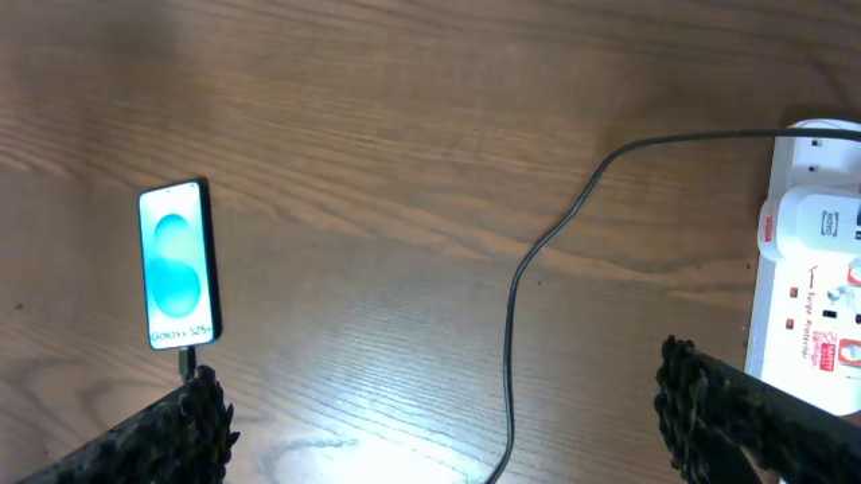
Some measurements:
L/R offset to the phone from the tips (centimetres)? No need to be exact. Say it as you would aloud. twenty-four centimetres to the left
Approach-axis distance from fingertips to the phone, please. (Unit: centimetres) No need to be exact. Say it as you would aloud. thirty centimetres
